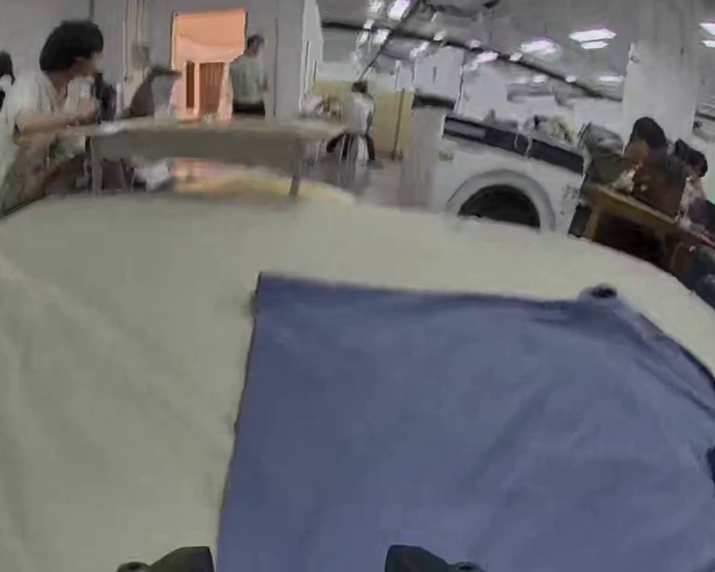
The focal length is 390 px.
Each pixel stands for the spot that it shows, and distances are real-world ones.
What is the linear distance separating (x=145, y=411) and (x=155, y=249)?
36.8 cm

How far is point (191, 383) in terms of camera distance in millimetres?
291

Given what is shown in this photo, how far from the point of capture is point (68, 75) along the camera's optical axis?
109.0cm

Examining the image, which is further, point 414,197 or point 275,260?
point 414,197

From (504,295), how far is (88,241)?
2.237ft

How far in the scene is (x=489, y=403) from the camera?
33.4cm

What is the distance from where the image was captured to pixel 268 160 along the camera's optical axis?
3.804ft

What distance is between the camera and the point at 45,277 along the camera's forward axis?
0.427m

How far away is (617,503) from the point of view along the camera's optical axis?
0.243 meters

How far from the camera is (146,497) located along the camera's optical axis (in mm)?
190

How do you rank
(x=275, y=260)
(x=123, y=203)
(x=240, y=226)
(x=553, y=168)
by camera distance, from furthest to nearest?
(x=553, y=168)
(x=123, y=203)
(x=240, y=226)
(x=275, y=260)

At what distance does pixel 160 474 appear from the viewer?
0.683 feet

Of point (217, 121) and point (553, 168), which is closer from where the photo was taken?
point (217, 121)

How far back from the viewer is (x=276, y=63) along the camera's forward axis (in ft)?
17.387

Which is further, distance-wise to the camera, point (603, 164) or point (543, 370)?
point (603, 164)

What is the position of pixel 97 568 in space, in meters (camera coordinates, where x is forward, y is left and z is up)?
(0.140, 0.142, -0.150)

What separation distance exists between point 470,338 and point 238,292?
272 mm

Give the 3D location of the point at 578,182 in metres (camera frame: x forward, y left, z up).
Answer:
(1.340, -0.836, 0.426)

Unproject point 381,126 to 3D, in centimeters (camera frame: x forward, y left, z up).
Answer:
(684.9, -49.8, 291.9)

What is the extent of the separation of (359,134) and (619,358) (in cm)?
594.1

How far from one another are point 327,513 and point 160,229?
606mm

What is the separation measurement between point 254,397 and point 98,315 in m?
0.219

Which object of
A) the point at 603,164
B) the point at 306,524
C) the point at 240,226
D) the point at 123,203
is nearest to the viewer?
the point at 306,524
